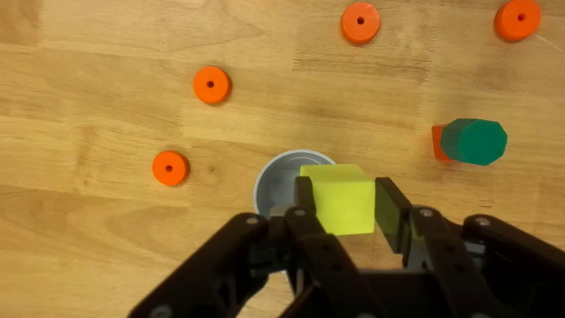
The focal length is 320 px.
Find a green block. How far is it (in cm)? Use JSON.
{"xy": [482, 142], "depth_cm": 26.1}
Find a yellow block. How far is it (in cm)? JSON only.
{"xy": [346, 208], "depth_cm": 16.7}
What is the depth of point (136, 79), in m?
0.34
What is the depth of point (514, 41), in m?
0.31
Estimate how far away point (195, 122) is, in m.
0.34
